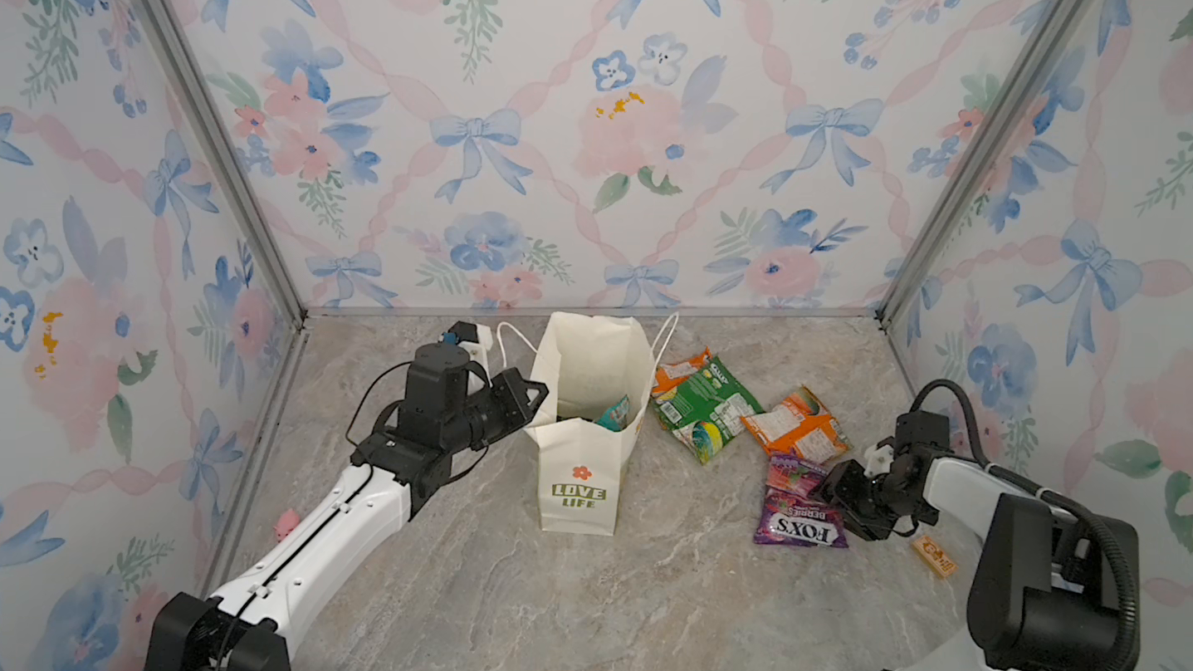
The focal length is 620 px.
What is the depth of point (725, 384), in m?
1.08
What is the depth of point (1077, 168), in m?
0.82
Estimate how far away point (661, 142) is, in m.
1.00
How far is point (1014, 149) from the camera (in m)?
0.94
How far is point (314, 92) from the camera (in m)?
0.93
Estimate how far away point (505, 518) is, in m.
0.95
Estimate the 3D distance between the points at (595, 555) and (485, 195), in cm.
62.2
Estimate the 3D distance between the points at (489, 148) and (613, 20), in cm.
26.9
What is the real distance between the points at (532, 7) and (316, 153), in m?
0.42
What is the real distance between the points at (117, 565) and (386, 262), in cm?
65.2
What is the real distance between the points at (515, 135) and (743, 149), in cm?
37.1
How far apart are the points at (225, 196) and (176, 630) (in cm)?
81.0
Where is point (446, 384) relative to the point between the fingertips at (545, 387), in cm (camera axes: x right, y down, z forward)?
-9.6, -0.6, -19.1
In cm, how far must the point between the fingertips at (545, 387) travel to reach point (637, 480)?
28.1
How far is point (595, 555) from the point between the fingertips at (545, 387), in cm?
28.1
